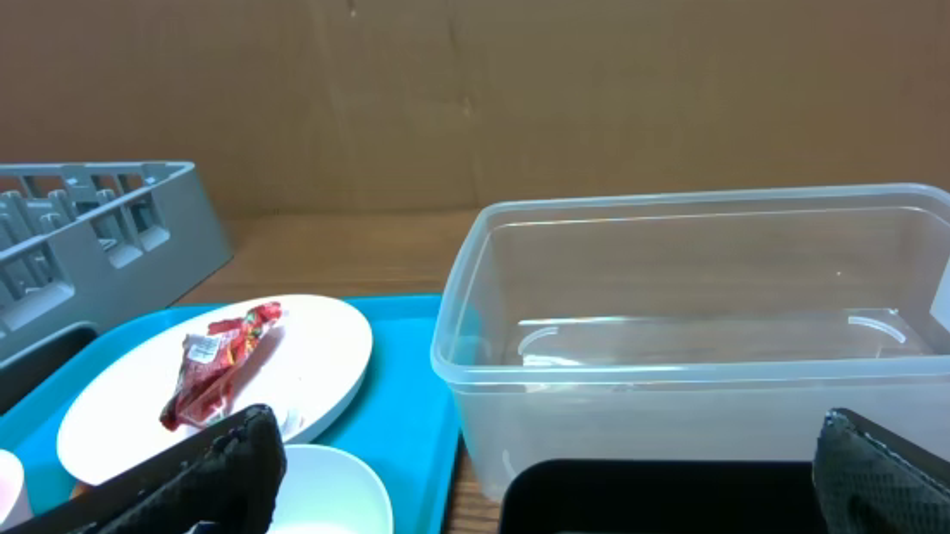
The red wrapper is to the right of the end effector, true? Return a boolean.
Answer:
False
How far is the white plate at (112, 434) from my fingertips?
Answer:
0.376 m
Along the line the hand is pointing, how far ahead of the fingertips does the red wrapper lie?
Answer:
0.250 m
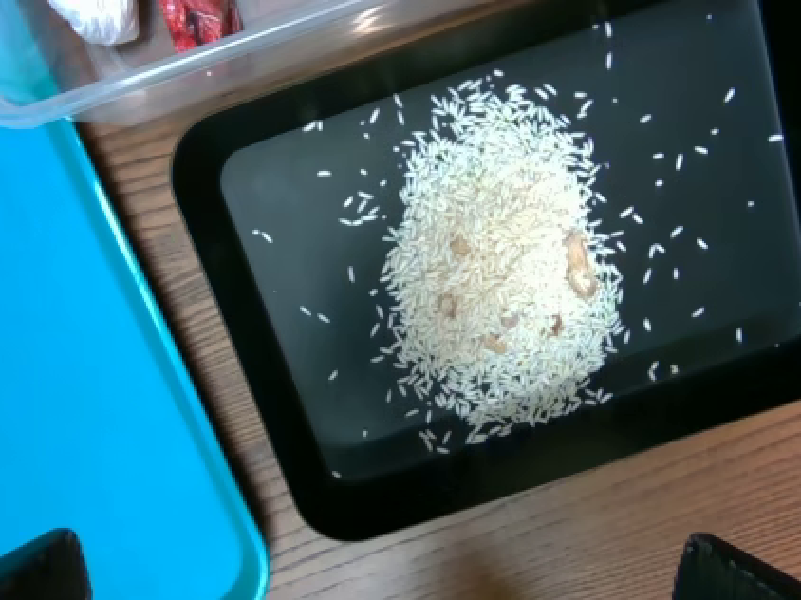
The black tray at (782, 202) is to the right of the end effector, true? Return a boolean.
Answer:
True
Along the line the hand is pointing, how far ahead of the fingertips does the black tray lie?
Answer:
0.212 m
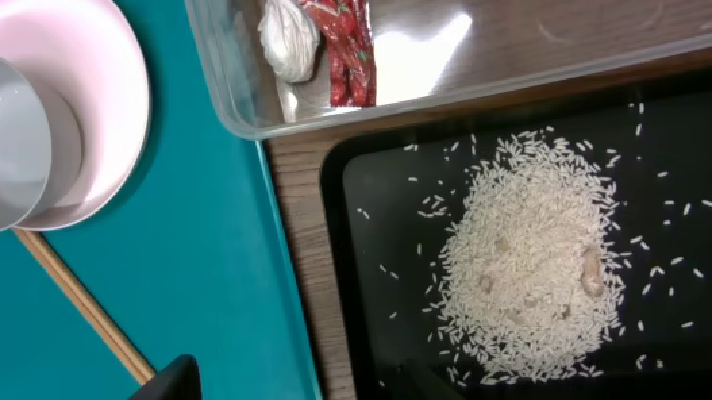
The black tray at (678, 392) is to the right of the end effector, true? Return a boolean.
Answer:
True
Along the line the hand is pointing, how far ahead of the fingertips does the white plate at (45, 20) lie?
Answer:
0.277 m
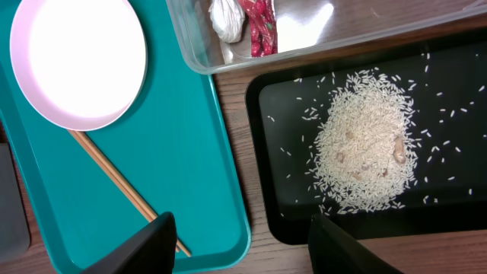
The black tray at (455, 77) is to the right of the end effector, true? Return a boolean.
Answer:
True
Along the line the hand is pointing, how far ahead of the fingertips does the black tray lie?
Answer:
0.185 m
